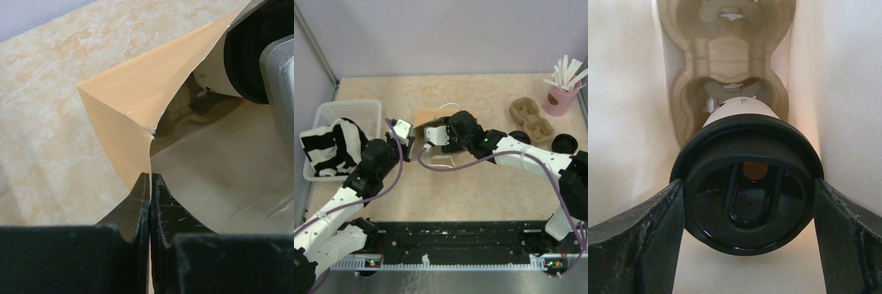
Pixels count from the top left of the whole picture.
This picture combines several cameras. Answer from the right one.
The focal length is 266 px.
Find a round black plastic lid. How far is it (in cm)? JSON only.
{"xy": [747, 184], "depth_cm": 13.7}
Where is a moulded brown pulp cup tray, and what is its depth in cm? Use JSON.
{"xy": [725, 55], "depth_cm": 22.8}
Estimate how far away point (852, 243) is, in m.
0.090
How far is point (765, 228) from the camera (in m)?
0.143
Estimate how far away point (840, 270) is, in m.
0.103
